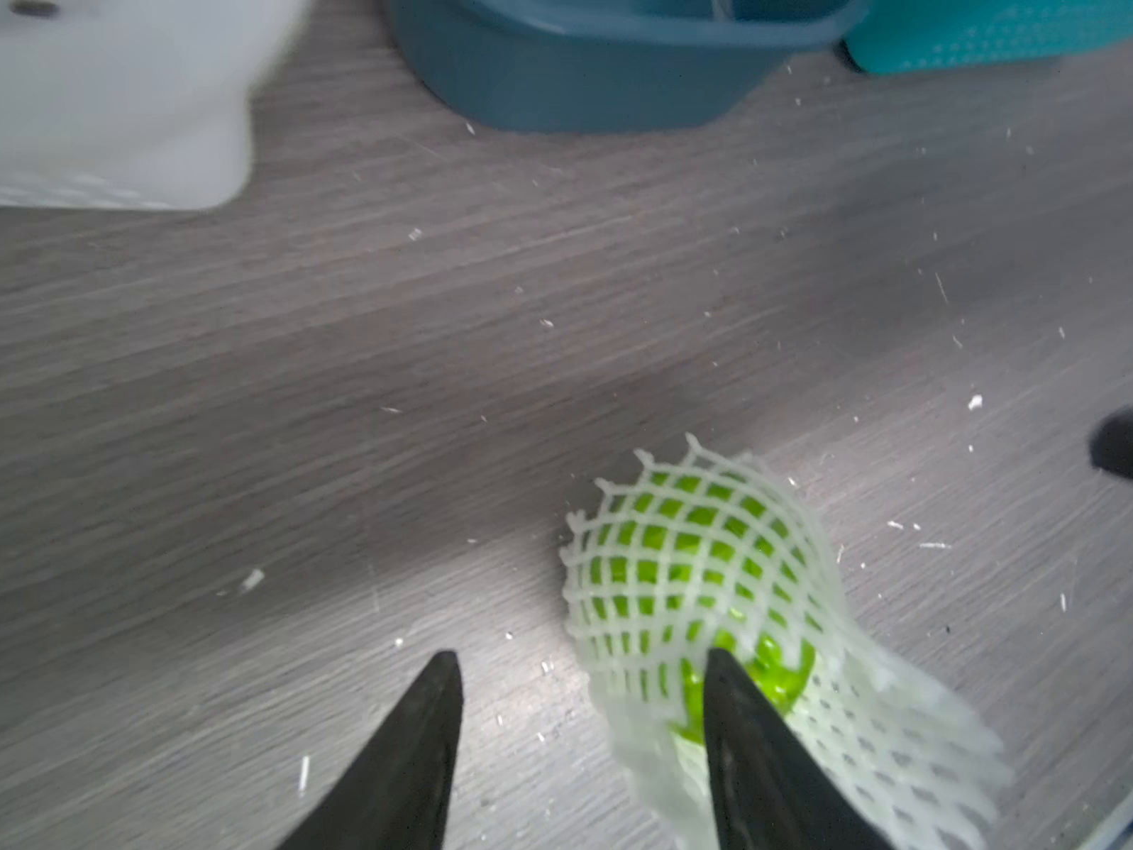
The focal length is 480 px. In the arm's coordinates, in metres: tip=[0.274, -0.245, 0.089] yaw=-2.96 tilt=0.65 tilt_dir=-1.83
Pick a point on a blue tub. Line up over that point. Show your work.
Blue tub: pixel (582, 66)
Where the gripper would land: (506, 590)
Error right in the picture ≈ 0.007 m
Error up in the picture ≈ 0.140 m
Picture right, in the arm's axes = (cos(yaw), sin(yaw)) = (cos(-2.96), sin(-2.96)) = (-0.984, -0.181)
Picture up, in the arm's axes = (-sin(yaw), cos(yaw)) = (0.181, -0.984)
Move = error right × picture right + error up × picture up = 0.007 × (-0.984, -0.181) + 0.140 × (0.181, -0.984) = (0.018, -0.139) m
Target = tip + move = (0.274, -0.245) + (0.018, -0.139) = (0.292, -0.384) m
Distance to move = √(0.018² + (-0.139)²) = 0.140 m
Lined up before moving (within 0.02 m)? 0.140 ≥ 0.02, so no
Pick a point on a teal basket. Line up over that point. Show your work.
Teal basket: pixel (912, 33)
Where the gripper would land: (506, 590)
Error right in the picture ≈ 0.155 m
Error up in the picture ≈ 0.203 m
Picture right, in the arm's axes = (cos(yaw), sin(yaw)) = (cos(-2.96), sin(-2.96)) = (-0.984, -0.181)
Picture up, in the arm's axes = (-sin(yaw), cos(yaw)) = (0.181, -0.984)
Move = error right × picture right + error up × picture up = 0.155 × (-0.984, -0.181) + 0.203 × (0.181, -0.984) = (-0.116, -0.228) m
Target = tip + move = (0.274, -0.245) + (-0.116, -0.228) = (0.158, -0.473) m
Distance to move = √((-0.116)² + (-0.228)²) = 0.256 m
Lined up before moving (within 0.02 m)? 0.256 ≥ 0.02, so no
